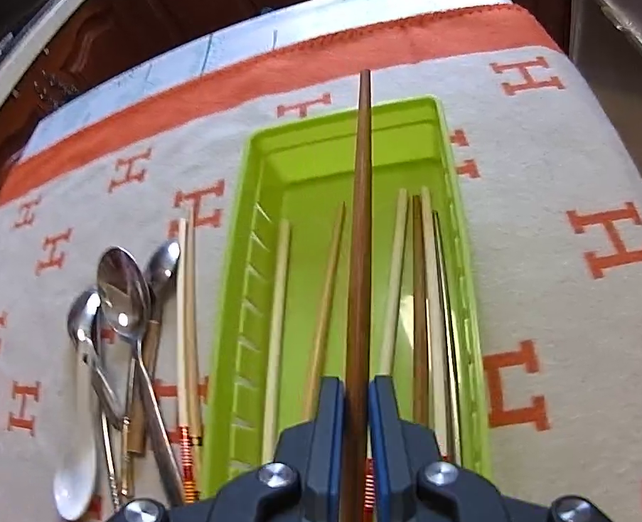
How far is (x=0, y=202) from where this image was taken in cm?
47.5

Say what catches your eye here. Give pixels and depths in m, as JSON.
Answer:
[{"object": "green tray", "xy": [275, 156], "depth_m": 0.272}, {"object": "dark brown chopstick", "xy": [358, 242], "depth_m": 0.143}, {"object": "steel spoons", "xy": [124, 291], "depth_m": 0.265}, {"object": "white ceramic spoon", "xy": [76, 469], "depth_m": 0.231}]

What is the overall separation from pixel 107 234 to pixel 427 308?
27.2 cm

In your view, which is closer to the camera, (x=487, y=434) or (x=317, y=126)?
(x=487, y=434)

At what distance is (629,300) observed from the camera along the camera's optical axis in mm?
181

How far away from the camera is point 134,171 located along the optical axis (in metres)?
0.37

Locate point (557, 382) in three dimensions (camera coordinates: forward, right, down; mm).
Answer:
(177, 111, 57)

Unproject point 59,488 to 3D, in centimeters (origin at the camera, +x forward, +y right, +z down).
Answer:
(22.6, -18.1, 15.0)

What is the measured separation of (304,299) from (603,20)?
0.93 metres

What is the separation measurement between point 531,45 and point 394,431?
0.33m

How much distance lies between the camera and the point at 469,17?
0.34m

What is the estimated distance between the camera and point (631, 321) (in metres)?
0.18

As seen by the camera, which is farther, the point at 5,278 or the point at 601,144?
the point at 5,278

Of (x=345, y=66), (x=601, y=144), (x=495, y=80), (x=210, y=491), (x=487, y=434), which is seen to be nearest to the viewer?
(x=487, y=434)

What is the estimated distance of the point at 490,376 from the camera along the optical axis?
0.19m

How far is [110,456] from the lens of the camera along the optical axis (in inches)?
9.22

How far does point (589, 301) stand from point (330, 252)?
146 millimetres

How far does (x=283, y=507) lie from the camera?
0.238 ft
